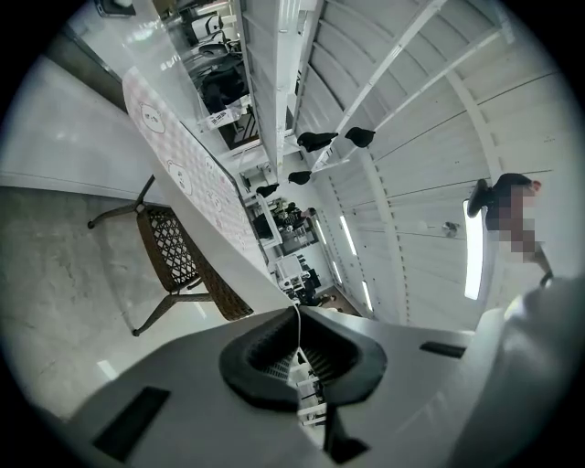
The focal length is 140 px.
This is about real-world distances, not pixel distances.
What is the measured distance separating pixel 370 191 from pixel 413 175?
83.1 centimetres

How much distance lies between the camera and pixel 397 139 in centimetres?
115.5

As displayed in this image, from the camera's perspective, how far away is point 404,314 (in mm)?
2434

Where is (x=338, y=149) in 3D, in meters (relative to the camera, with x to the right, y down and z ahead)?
(0.703, -1.367, 1.917)

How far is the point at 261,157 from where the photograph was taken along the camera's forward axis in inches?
66.13

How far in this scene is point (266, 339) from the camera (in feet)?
0.23

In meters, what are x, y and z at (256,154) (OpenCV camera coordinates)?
(-0.507, -1.091, 1.668)

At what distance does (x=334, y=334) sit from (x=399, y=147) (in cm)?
197.0

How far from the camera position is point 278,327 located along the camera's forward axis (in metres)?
0.08

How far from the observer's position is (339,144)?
185.4 cm

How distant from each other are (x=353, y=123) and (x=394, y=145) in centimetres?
66.3

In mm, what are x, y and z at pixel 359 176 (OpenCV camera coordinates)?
(1070, -965, 2030)

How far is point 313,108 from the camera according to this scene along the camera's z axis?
0.87 metres

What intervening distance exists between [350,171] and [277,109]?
181.4 cm

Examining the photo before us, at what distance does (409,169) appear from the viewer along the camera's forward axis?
4.135 feet

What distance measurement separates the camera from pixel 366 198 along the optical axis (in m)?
2.22
